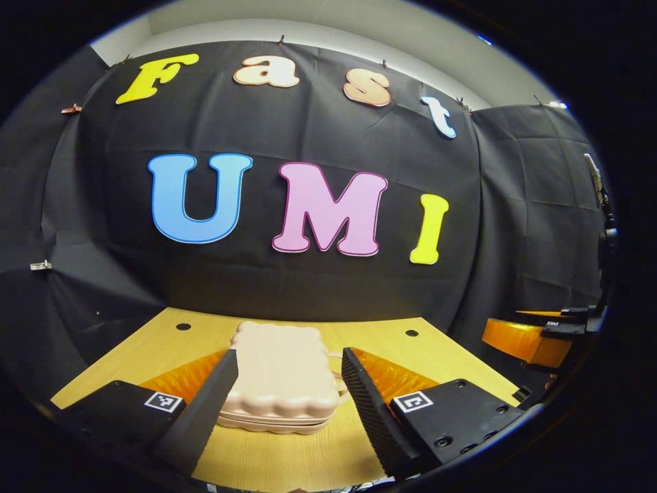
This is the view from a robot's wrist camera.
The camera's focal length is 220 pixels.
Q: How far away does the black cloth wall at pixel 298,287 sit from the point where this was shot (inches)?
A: Approx. 28.7 in
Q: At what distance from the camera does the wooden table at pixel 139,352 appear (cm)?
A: Approx. 37.0 cm
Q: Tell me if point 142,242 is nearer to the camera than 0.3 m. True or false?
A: False
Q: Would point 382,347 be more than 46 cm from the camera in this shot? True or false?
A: True
